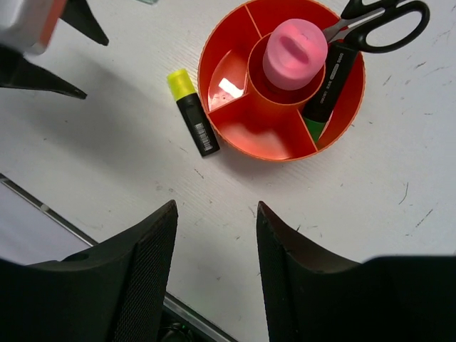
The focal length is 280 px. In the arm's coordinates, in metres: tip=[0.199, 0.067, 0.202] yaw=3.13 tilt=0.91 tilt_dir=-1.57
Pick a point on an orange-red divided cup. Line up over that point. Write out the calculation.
Orange-red divided cup: at (265, 130)
Going straight down, the gripper lands at: (226, 191)
Offset right in the image ≈ 0.045 m
Offset up in the image ≈ 0.072 m
Image right, in the arm's axes = (cos(yaw), sin(yaw)) = (cos(3.13), sin(3.13)) = (-1.000, 0.012)
Image up, in the arm's axes = (-sin(yaw), cos(yaw)) = (-0.012, -1.000)
Move = offset right × image right + offset up × image up = 0.045 × (-1.000, 0.012) + 0.072 × (-0.012, -1.000) = (-0.046, -0.071) m
Goal = tip + move = (0.199, 0.067) + (-0.046, -0.071) = (0.153, -0.004) m
Distance to move = √((-0.046)² + (-0.071)²) = 0.085 m
Lined up before moving (within 0.02 m)? 0.085 ≥ 0.02, so no
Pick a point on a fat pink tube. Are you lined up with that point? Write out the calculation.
Fat pink tube: at (296, 53)
Going straight down, the gripper lands at: (226, 191)
Offset right in the image ≈ 0.051 m
Offset up in the image ≈ 0.100 m
Image right, in the arm's axes = (cos(yaw), sin(yaw)) = (cos(3.13), sin(3.13)) = (-1.000, 0.012)
Image up, in the arm's axes = (-sin(yaw), cos(yaw)) = (-0.012, -1.000)
Move = offset right × image right + offset up × image up = 0.051 × (-1.000, 0.012) + 0.100 × (-0.012, -1.000) = (-0.052, -0.099) m
Goal = tip + move = (0.199, 0.067) + (-0.052, -0.099) = (0.147, -0.032) m
Distance to move = √((-0.052)² + (-0.099)²) = 0.112 m
Lined up (within 0.02 m)? 0.112 ≥ 0.02, so no
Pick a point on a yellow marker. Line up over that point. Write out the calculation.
Yellow marker: at (193, 123)
Going straight down, the gripper lands at: (226, 191)
Offset right in the image ≈ -0.039 m
Offset up in the image ≈ 0.081 m
Image right, in the arm's axes = (cos(yaw), sin(yaw)) = (cos(3.13), sin(3.13)) = (-1.000, 0.012)
Image up, in the arm's axes = (-sin(yaw), cos(yaw)) = (-0.012, -1.000)
Move = offset right × image right + offset up × image up = -0.039 × (-1.000, 0.012) + 0.081 × (-0.012, -1.000) = (0.038, -0.081) m
Goal = tip + move = (0.199, 0.067) + (0.038, -0.081) = (0.237, -0.014) m
Distance to move = √(0.038² + (-0.081)²) = 0.089 m
Lined up before moving (within 0.02 m)? 0.089 ≥ 0.02, so no
